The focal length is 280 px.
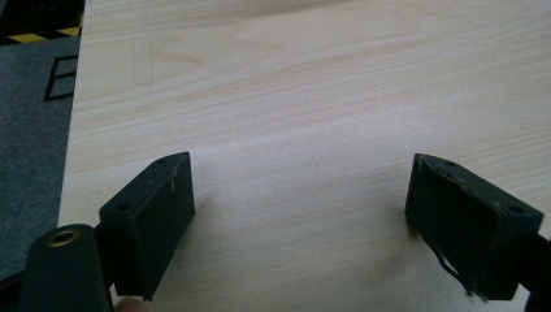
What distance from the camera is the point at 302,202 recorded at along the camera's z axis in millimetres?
103

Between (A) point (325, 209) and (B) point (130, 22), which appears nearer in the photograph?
(A) point (325, 209)

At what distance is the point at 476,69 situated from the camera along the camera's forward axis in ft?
0.44

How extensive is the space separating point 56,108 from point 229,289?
1084 millimetres

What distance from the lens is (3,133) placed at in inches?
33.74

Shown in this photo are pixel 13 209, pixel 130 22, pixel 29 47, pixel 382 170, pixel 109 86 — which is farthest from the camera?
pixel 29 47

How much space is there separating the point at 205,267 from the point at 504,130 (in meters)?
0.13

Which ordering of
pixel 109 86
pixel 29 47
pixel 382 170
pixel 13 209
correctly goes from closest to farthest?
1. pixel 382 170
2. pixel 109 86
3. pixel 13 209
4. pixel 29 47

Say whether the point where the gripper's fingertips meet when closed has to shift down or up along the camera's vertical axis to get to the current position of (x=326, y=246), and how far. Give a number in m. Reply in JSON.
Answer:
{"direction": "down", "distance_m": 0.023}

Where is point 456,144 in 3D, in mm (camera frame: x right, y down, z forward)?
(74, -5, 114)

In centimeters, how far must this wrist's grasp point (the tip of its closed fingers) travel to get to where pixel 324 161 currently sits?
1.1

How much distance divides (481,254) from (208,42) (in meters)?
0.14

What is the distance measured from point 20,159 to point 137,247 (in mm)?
1032

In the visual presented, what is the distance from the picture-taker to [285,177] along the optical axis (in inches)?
4.23

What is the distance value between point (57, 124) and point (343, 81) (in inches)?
40.40

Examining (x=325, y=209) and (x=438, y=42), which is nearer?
(x=325, y=209)

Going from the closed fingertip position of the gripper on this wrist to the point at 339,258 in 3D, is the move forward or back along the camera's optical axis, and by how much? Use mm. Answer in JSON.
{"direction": "back", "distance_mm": 20}

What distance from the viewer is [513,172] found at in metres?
0.11

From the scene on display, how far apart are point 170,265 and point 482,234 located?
0.288ft

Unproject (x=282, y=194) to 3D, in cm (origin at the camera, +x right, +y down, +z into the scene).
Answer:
(0.3, 1.4, 10.4)

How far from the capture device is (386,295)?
0.287 ft

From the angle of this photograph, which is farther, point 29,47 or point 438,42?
point 29,47

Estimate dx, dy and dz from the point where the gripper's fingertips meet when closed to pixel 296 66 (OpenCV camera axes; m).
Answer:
(0.001, -0.050, 0.022)

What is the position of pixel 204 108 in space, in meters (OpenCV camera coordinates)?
(-0.031, -0.021, 0.124)

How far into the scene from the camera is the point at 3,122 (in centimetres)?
87.7

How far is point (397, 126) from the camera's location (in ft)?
0.39

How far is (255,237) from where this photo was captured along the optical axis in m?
0.10
